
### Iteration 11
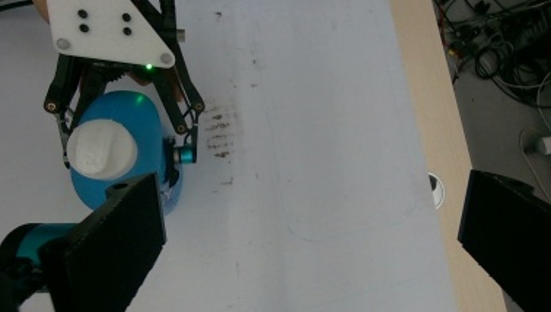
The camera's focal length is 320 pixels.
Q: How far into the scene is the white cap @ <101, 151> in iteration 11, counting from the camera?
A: The white cap @ <101, 151> in iteration 11 sits about 16.0 centimeters away.
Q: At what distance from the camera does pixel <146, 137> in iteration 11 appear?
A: About 20.5 centimeters from the camera.

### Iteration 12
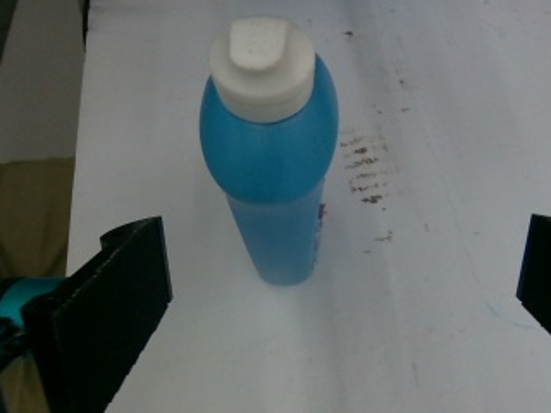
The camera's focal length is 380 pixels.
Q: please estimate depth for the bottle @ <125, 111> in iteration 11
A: I'd estimate 20.6 centimeters.
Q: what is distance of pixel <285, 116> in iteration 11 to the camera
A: About 39.5 centimeters.
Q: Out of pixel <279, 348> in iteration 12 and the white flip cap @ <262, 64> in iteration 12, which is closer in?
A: Closer: the white flip cap @ <262, 64> in iteration 12
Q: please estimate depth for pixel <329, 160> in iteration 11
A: Maybe 39.7 centimeters.
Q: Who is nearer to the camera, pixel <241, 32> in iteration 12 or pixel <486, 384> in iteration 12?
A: Pixel <241, 32> in iteration 12 is nearer the lens.
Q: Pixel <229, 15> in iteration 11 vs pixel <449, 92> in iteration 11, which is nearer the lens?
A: It looks like pixel <229, 15> in iteration 11 is nearer.
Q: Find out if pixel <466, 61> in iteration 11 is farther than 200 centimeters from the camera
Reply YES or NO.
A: NO
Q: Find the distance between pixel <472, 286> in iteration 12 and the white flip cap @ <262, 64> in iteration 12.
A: About 24.4 centimeters apart.
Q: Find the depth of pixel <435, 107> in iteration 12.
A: I'd say 32.9 centimeters.
